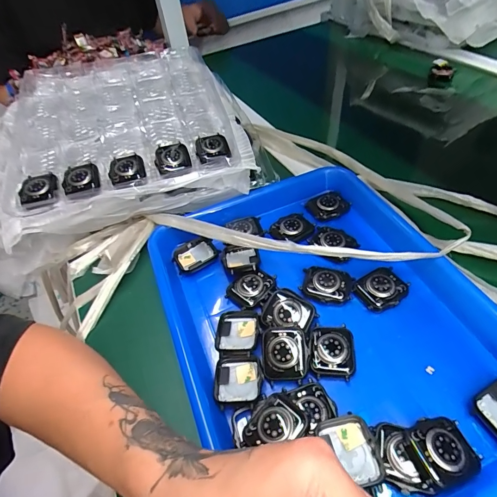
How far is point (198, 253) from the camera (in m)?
0.374
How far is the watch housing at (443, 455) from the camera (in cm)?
23.3
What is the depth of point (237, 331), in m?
0.307
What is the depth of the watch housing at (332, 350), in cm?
29.2
